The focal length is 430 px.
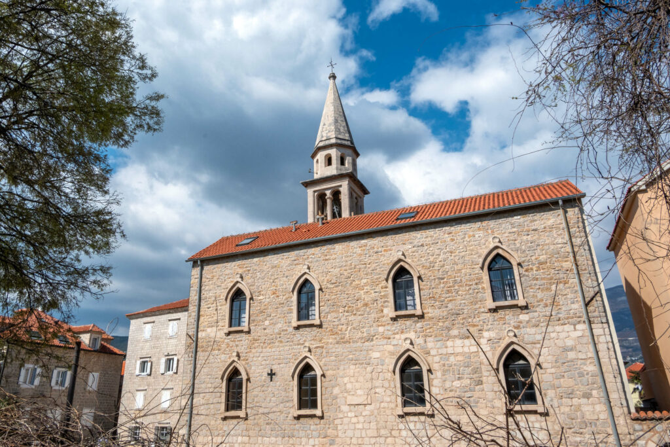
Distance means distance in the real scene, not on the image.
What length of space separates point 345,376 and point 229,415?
177 inches

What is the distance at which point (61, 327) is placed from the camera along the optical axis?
8.59 metres

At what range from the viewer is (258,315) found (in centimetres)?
1634

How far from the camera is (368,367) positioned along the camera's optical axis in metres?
14.0

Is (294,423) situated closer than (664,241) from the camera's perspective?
No

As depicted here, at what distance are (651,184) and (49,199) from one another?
910cm

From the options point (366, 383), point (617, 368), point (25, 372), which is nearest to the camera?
point (617, 368)

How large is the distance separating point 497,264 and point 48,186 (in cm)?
1218

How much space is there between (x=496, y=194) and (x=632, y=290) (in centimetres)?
640

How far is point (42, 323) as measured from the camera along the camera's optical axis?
332 inches

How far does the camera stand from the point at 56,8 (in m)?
7.08

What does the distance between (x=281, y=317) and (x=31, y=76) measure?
10866 millimetres

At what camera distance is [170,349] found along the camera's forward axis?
25.5 meters

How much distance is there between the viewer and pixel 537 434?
37.6ft

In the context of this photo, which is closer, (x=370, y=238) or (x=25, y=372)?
(x=370, y=238)

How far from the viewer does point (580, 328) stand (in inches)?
484

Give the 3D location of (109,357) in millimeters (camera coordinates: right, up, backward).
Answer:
(-15111, -8992, -29125)

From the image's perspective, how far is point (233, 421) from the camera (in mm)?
15508

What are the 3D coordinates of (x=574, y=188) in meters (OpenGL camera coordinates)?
(7.95, 1.15, -14.44)

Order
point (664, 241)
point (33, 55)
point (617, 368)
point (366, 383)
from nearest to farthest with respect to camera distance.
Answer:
point (33, 55) → point (664, 241) → point (617, 368) → point (366, 383)

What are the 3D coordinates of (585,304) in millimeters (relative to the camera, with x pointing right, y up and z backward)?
(7179, -2321, -12430)

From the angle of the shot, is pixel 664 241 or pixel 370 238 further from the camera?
pixel 370 238

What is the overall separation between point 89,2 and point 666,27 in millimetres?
8405
